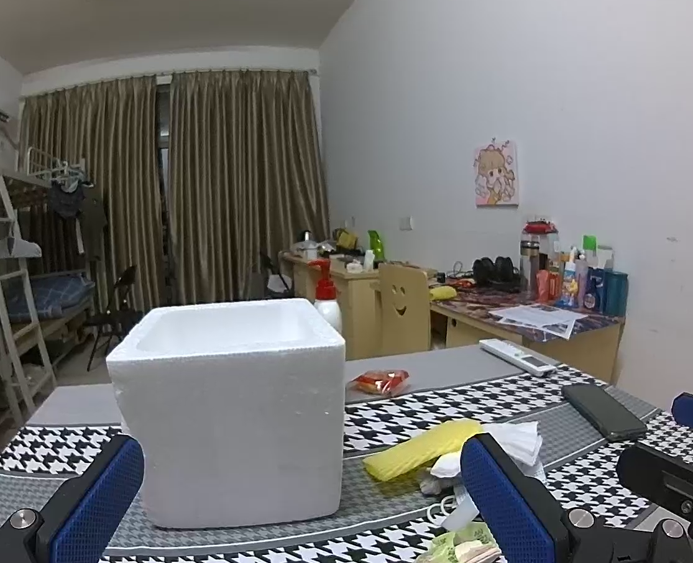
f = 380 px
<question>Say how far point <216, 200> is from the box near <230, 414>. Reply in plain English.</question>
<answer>The actual distance between point <216, 200> and the box near <230, 414> is close to 3.71m.</answer>
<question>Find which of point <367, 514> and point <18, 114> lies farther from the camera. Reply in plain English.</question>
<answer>Of point <367, 514> and point <18, 114>, the more remote from the camera is point <18, 114>.</answer>
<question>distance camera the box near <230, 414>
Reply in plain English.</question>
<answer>The distance between the lens and the box near <230, 414> is 0.25m.</answer>
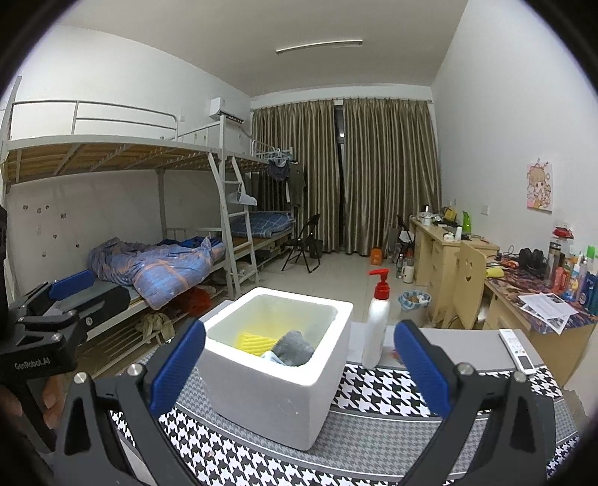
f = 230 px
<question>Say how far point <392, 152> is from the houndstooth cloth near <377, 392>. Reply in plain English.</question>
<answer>The actual distance between point <392, 152> and the houndstooth cloth near <377, 392> is close to 3.71m.</answer>
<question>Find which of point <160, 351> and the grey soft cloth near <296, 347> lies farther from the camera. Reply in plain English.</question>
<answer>Of point <160, 351> and the grey soft cloth near <296, 347>, the more remote from the camera is the grey soft cloth near <296, 347>.</answer>
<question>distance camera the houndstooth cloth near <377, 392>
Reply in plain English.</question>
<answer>The distance between the lens and the houndstooth cloth near <377, 392> is 0.33m.</answer>
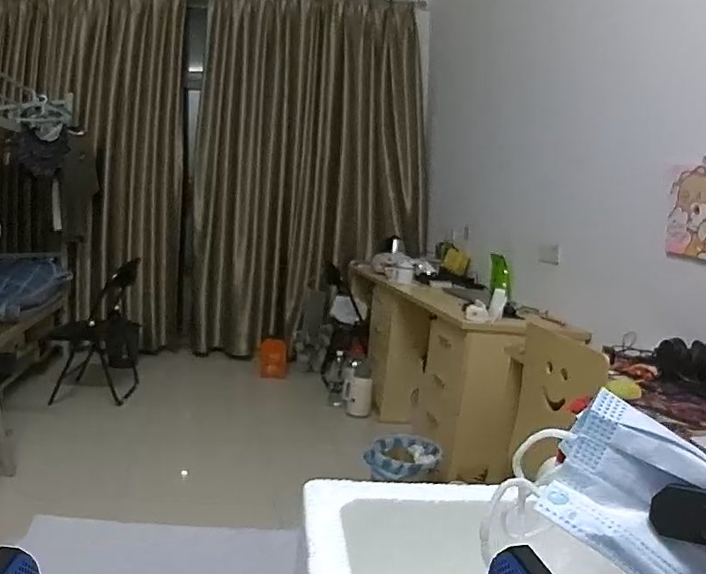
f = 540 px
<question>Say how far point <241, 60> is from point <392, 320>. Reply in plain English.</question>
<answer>The actual distance between point <241, 60> and point <392, 320> is close to 2.15m.</answer>
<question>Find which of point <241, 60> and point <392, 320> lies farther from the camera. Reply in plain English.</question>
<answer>Of point <241, 60> and point <392, 320>, the more remote from the camera is point <241, 60>.</answer>
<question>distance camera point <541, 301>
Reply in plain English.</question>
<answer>The distance between the lens and point <541, 301> is 2.38m.</answer>
